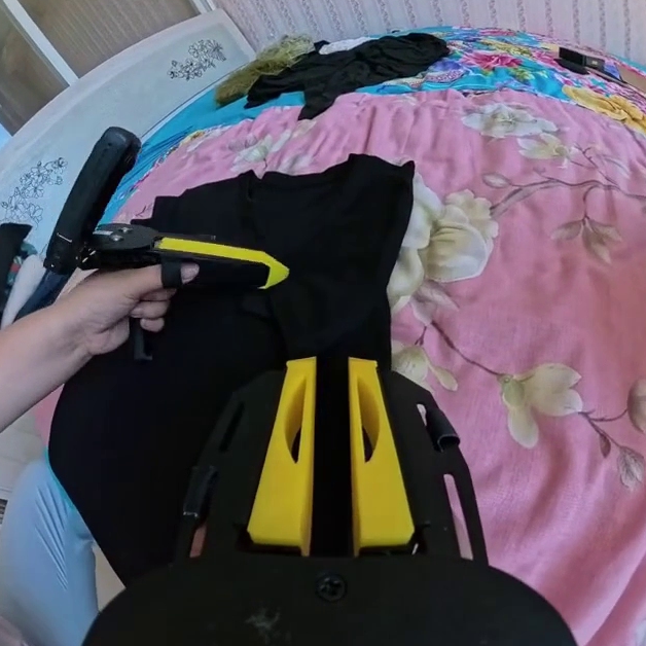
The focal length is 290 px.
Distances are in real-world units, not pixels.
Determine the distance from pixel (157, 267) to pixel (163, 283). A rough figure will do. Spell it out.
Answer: Twelve millimetres
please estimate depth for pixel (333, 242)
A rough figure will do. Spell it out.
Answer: Two hundred fifty-three millimetres
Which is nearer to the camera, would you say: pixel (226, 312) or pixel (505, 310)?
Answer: Pixel (505, 310)
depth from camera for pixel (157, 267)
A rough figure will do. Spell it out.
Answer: One hundred eighty-seven millimetres
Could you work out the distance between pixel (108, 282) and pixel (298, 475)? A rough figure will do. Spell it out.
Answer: One hundred ninety-nine millimetres
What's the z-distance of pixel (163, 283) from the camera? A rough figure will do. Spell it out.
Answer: One hundred eighty-eight millimetres
